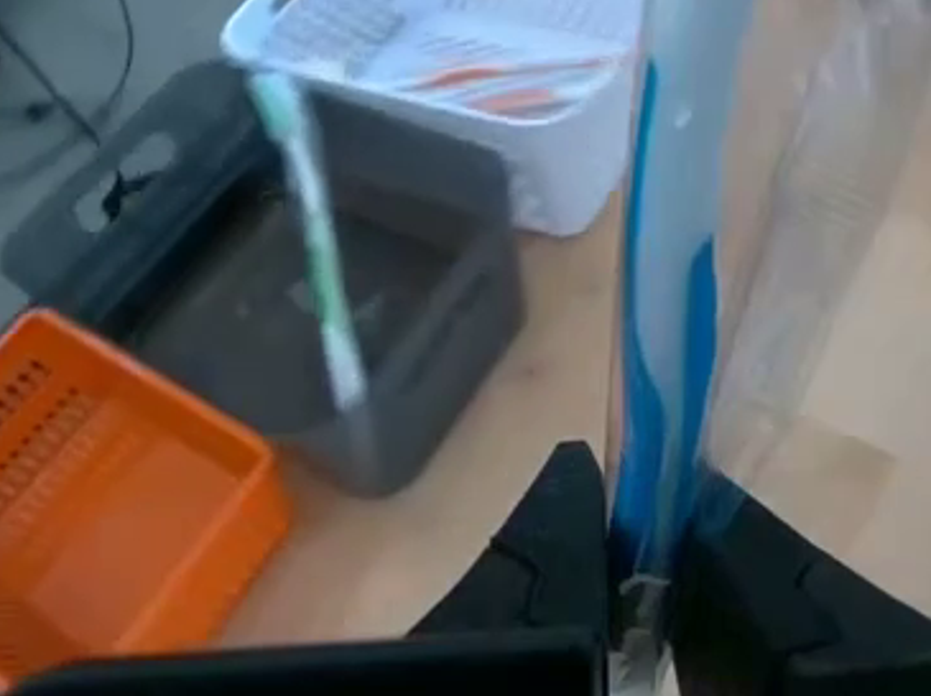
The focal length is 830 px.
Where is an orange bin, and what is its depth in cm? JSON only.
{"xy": [65, 518], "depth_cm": 36.2}
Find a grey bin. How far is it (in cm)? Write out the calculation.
Pixel: (177, 281)
Edges: (112, 136), (494, 366)
Size in pixels = √((494 − 112)² + (366 − 136)²) = 446 px
True size ≈ 20.9 cm
Distance = focal length × true size / size in pixels = 830 × 20.9 / 446 = 38.9 cm
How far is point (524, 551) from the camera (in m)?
0.08
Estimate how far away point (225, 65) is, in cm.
39.4
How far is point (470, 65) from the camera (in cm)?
47.5
